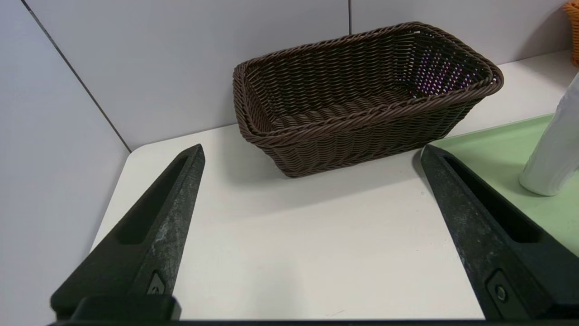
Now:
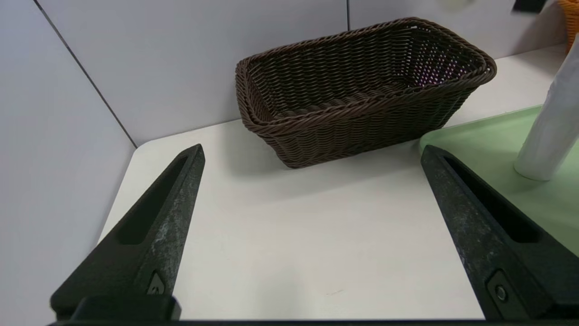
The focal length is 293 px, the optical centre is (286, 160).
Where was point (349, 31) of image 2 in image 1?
[350, 34]
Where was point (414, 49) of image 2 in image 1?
[416, 55]
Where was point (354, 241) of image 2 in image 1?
[355, 257]
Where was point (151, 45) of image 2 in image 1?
[145, 48]
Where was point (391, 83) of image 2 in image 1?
[392, 88]
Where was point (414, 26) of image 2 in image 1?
[417, 31]
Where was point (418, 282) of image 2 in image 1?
[421, 302]
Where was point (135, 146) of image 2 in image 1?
[128, 150]
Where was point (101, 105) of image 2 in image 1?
[93, 109]
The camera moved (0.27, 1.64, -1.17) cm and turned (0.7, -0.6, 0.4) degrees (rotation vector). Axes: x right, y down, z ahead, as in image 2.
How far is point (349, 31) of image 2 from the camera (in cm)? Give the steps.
In image 1: (350, 34)
Lens distortion: small
With the camera's turn undone = (350, 34) rotated by (-0.7, 0.6, -0.4) degrees = (352, 37)
Parallax in y = 37 - 31 = 6 px, too small to triangulate
Estimated depth: about 44.7 cm
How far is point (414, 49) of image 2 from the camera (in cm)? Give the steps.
In image 1: (416, 55)
Lens distortion: small
With the camera's turn undone = (416, 55) rotated by (-0.7, 0.6, -0.4) degrees = (418, 58)
Parallax in y = 58 - 49 = 9 px, too small to triangulate
Estimated depth: about 45.1 cm
